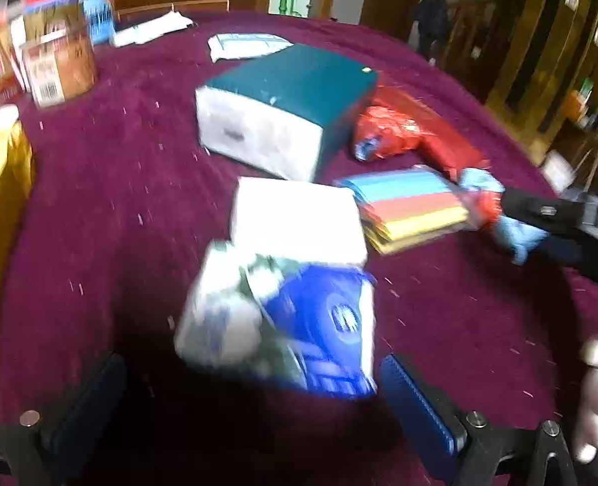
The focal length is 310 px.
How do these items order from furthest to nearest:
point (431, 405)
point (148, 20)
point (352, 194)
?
point (148, 20) > point (352, 194) > point (431, 405)

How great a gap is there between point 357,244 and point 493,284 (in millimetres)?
112

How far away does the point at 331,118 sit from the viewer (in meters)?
0.168

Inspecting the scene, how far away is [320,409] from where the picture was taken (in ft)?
0.384

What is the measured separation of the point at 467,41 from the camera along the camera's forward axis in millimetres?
2306

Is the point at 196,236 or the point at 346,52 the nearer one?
the point at 196,236

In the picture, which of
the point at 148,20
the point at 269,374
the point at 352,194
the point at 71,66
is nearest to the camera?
the point at 269,374

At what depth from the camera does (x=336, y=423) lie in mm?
114

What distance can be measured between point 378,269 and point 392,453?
9.8 cm

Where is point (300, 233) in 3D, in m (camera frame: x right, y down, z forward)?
(0.001, -0.004, 0.154)

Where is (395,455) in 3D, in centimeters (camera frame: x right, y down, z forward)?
(4.7, 9.2, 10.8)

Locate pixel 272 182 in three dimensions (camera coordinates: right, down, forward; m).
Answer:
(-0.014, -0.033, 0.168)

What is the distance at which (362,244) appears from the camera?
0.524 ft

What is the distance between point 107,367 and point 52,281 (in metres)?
0.082

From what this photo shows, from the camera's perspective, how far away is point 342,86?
0.657 ft

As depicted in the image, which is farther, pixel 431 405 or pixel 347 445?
pixel 347 445

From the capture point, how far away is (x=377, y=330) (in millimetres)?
146

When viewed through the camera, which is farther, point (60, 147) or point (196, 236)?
point (60, 147)

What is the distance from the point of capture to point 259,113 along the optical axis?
0.545 ft

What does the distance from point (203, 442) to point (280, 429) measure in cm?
3.2

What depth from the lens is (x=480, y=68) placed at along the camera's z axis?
7.361ft

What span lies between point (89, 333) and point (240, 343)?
7.6 cm

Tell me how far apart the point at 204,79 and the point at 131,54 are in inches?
6.47
